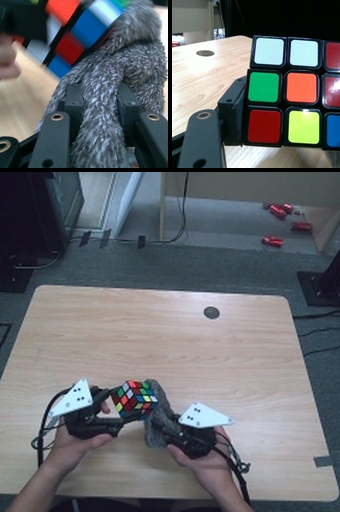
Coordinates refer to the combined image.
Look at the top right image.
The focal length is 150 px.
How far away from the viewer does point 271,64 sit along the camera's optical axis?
0.285 ft

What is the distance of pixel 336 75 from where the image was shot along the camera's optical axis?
0.258 feet

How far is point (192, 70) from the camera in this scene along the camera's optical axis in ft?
1.268

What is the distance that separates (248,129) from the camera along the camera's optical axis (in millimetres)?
82

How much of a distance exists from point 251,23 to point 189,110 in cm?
130.1

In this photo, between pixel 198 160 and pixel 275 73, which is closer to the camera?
pixel 198 160

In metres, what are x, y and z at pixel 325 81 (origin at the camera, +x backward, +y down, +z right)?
(-0.079, -0.001, 0.038)

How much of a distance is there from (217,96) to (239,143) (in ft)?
0.788

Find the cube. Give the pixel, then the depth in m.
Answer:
[302,94], 0.080 m

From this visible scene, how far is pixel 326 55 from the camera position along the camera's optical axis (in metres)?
0.082

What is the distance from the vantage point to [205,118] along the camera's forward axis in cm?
7.2

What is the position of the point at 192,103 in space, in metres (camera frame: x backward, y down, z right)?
(-0.287, 0.034, -0.110)

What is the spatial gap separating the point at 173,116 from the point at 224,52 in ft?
0.924

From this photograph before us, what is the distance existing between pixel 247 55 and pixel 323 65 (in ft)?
1.412

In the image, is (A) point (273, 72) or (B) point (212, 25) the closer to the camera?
(A) point (273, 72)

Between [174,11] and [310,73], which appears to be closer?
[310,73]

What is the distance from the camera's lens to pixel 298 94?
0.264 ft

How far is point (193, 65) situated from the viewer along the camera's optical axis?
0.407 meters
